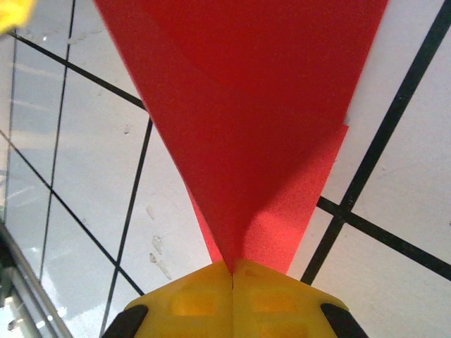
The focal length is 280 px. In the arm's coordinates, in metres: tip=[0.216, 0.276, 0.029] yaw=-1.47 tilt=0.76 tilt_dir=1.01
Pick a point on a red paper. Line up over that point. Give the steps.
Red paper: pixel (246, 84)
Going straight down, the gripper lands at: (253, 262)
Gap right in the image ~ 0.002 m
Gap up in the image ~ 0.065 m
Image right, in the arm's axes = (cos(yaw), sin(yaw)) = (cos(-1.47), sin(-1.47)) = (0.101, -0.995)
Image up, in the arm's axes = (-sin(yaw), cos(yaw)) = (0.995, 0.101)
Move = gap right * image right + gap up * image up = 0.002 * (0.101, -0.995) + 0.065 * (0.995, 0.101) = (0.065, 0.005) m
Target = tip + move = (0.216, 0.276) + (0.065, 0.005) = (0.281, 0.281) m
Distance to move = sqrt(0.065**2 + 0.005**2) = 0.065 m
Lined up to begin with (within 0.02 m)? 0.065 >= 0.02, so no
